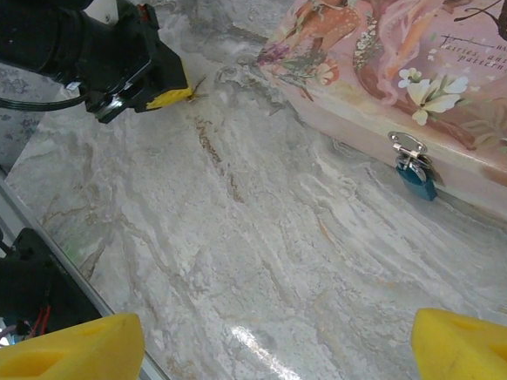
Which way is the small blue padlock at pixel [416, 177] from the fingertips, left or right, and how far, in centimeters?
Close to 9.1 centimeters to the right.
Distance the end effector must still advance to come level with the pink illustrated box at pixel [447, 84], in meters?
Close to 0.115 meters.
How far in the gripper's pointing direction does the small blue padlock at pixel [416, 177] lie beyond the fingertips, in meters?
Approx. 0.132 meters.
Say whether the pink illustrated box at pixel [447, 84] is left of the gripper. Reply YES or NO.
NO
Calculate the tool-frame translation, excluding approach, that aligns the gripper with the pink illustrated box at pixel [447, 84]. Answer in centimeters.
The gripper should go 9.0 centimeters to the right and 5.1 centimeters up.
